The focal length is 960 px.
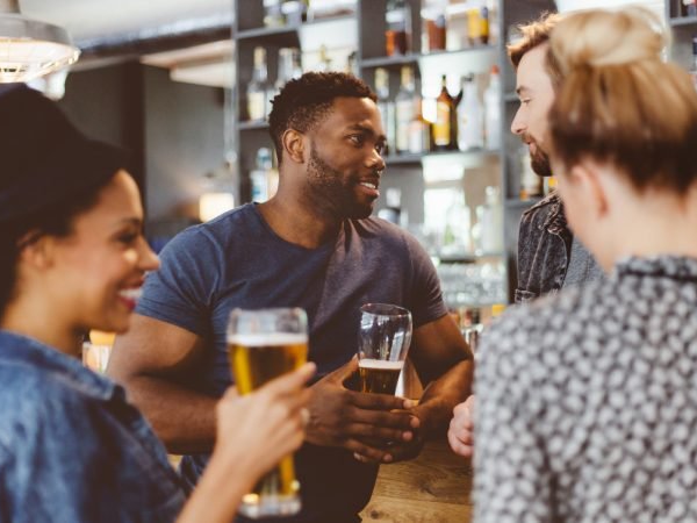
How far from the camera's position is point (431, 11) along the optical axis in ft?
15.6

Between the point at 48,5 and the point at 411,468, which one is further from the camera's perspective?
the point at 48,5

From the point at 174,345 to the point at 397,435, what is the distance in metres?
0.53

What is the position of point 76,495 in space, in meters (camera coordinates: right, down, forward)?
(-0.30, 0.26, 1.07)

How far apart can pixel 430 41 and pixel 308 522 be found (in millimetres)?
2986

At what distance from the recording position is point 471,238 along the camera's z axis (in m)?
4.67

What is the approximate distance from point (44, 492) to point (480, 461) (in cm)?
48

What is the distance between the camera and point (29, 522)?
1.07 meters

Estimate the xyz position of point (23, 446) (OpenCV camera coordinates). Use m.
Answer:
(-0.36, 0.21, 1.07)

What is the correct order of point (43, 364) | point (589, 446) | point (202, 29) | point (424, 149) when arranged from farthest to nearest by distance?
point (202, 29)
point (424, 149)
point (43, 364)
point (589, 446)

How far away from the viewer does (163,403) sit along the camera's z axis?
1.98 meters

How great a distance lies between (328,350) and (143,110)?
25.1 ft

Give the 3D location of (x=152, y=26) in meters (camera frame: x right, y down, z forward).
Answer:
(-1.32, -1.58, 6.48)

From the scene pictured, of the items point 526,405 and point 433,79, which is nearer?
point 526,405

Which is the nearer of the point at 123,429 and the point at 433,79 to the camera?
the point at 123,429

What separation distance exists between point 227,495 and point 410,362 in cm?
148

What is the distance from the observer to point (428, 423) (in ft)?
6.68

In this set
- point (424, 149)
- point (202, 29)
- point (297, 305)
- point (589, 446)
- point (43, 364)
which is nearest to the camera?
point (589, 446)

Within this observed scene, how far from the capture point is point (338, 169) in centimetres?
232

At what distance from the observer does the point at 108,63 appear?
9063 mm

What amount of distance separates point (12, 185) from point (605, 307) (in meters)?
0.70

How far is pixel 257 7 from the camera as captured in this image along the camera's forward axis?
5.02 m

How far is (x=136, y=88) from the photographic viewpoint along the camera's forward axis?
937cm
